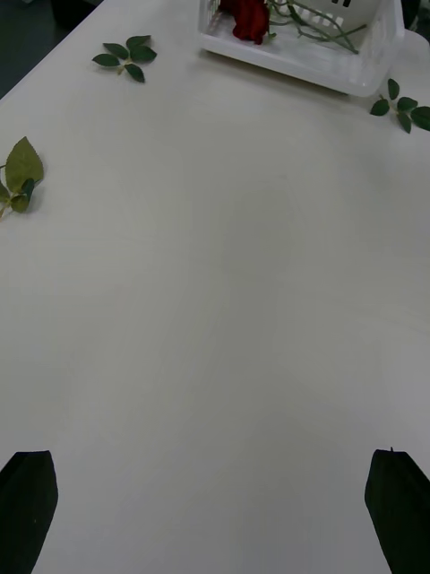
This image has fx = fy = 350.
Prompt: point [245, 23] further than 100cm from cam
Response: no

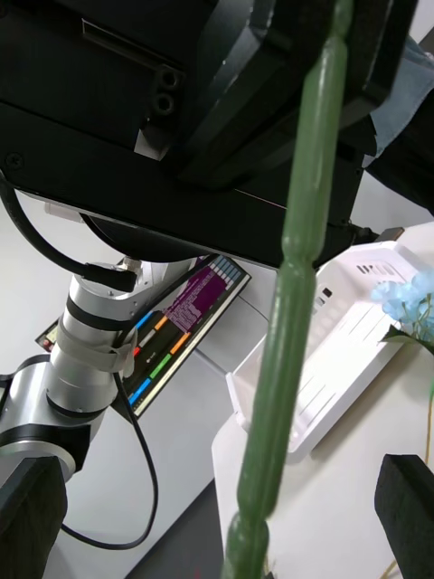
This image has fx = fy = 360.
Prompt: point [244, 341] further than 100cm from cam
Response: yes

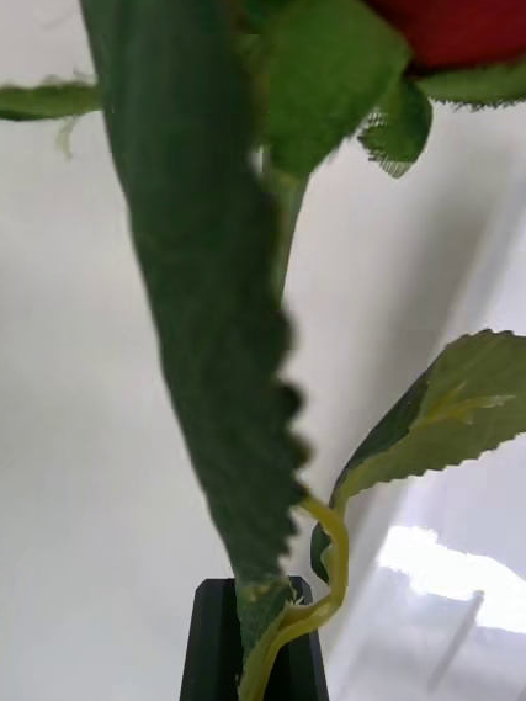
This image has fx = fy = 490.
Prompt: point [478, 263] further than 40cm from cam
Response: no

